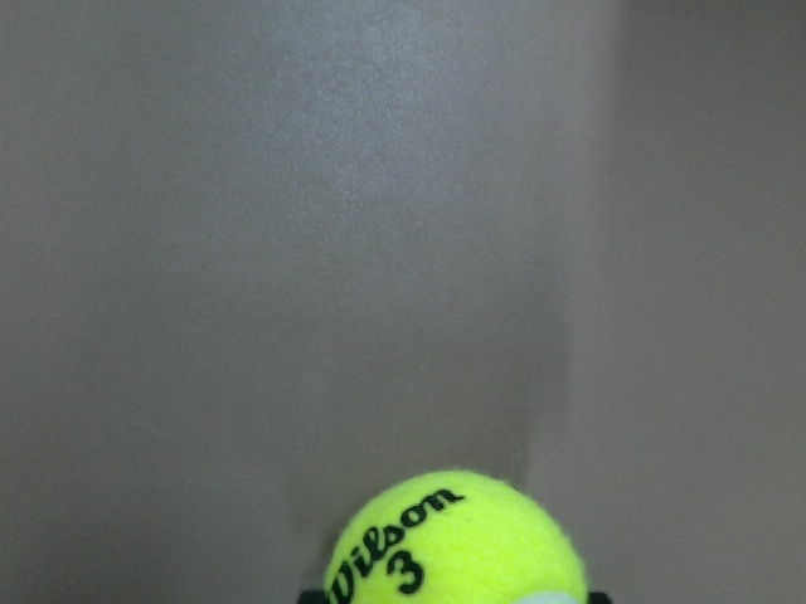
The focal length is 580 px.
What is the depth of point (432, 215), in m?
0.196
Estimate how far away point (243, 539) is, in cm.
17.7
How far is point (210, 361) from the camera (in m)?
0.178
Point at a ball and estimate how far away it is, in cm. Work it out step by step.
Pixel: (451, 535)
Endpoints: (340, 537), (566, 537)
Size in pixels = 566 - 340 = 226 px
Real size ≈ 5.9 cm
Depth = focal length * real size / size in pixels = 580 * 5.9 / 226 = 15.1 cm
